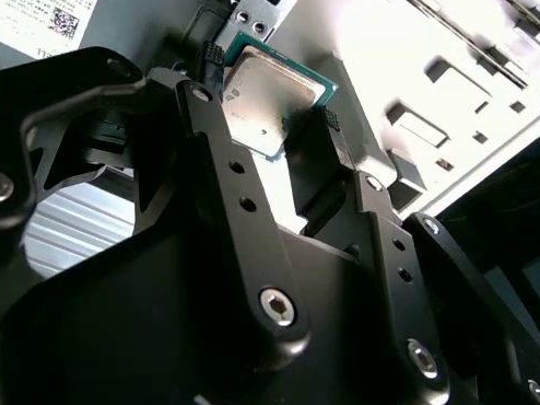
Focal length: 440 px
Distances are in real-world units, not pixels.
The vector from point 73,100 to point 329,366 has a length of 2.9 inches.
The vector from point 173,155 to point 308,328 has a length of 2.1 inches.
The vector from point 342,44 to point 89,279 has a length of 12.4 inches.
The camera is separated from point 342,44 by 13.2 inches.
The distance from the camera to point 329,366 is 3.0 inches.
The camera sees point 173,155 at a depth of 4.0 inches.
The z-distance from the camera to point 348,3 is 12.4 inches.
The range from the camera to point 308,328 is 2.7 inches.
